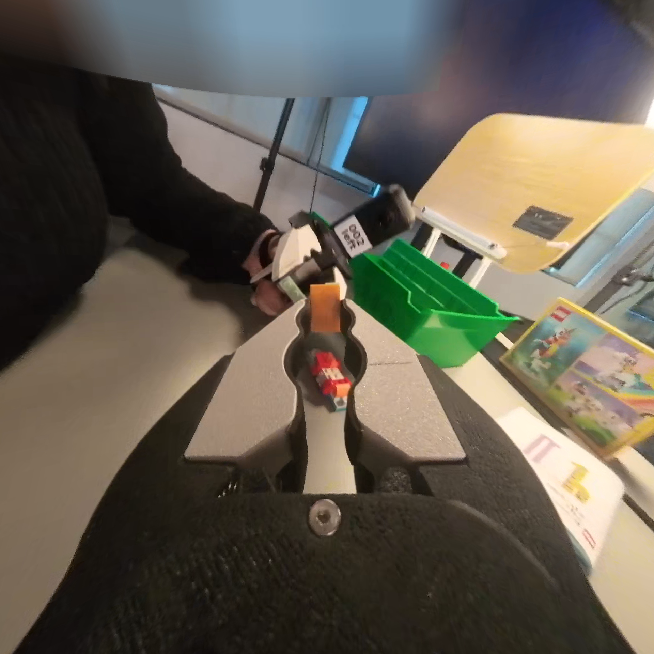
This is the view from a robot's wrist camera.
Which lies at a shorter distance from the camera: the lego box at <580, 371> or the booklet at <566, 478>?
I'd say the booklet.
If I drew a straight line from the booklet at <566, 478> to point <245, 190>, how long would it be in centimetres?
It's about 286.6cm.
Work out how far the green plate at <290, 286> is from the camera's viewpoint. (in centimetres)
17.1cm or so.
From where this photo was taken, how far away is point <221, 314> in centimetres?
It's 30.3cm away.
